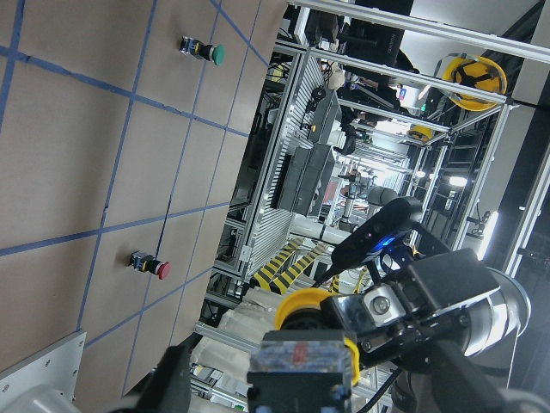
the spot at pixel (167, 16) z-depth (m)	0.69
shallower of the spot at pixel (190, 112) and the spot at pixel (129, 390)	spot at pixel (190, 112)
the spot at pixel (244, 316) camera range (m)	1.91
the spot at pixel (190, 112) distance from the spot at pixel (16, 36) (m)	0.46
true distance the spot at pixel (496, 339) to the spot at pixel (129, 390) (m)	0.98
estimated 3D distance, the spot at pixel (244, 316) to the spot at pixel (153, 310) (m)	0.93
